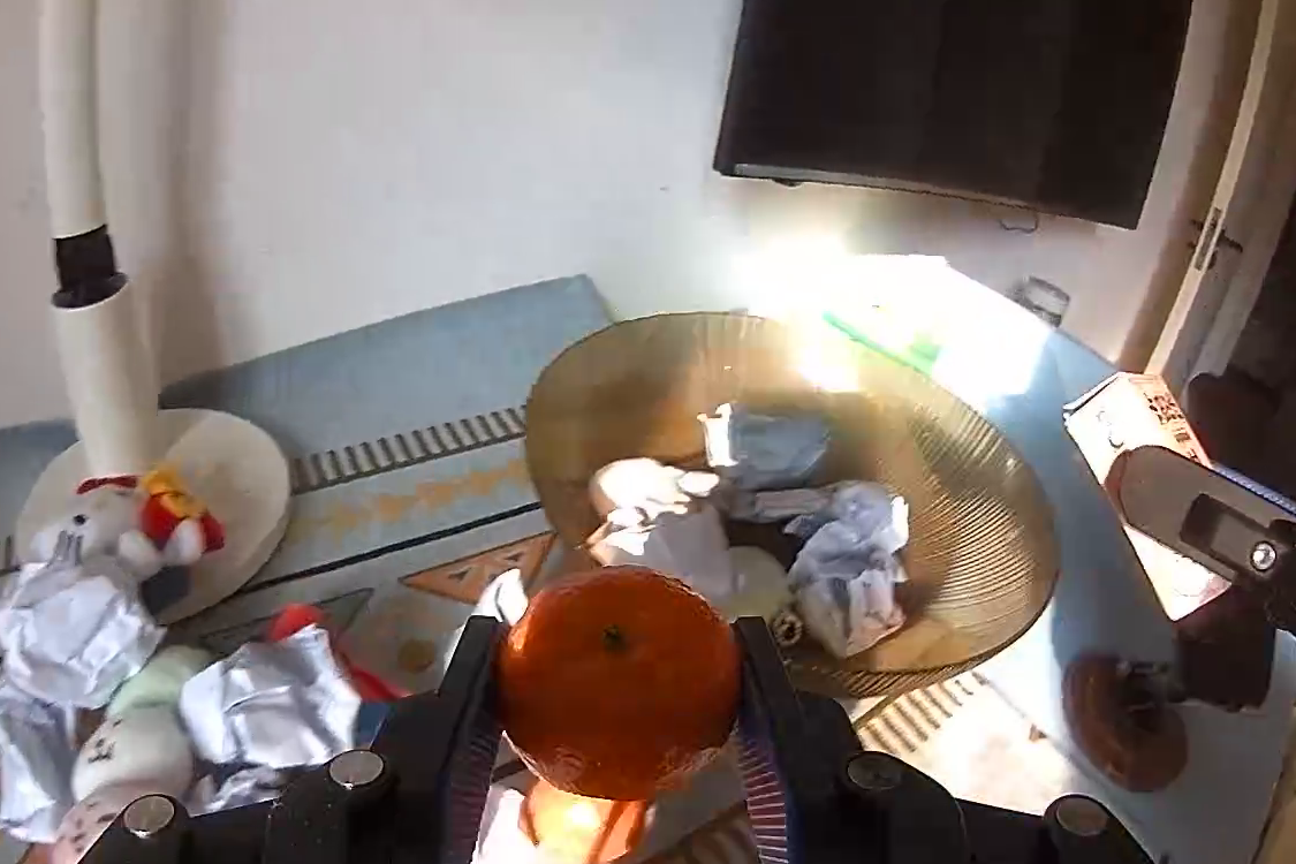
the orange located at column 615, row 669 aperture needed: 3.6 cm
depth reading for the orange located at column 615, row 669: 9.7 cm
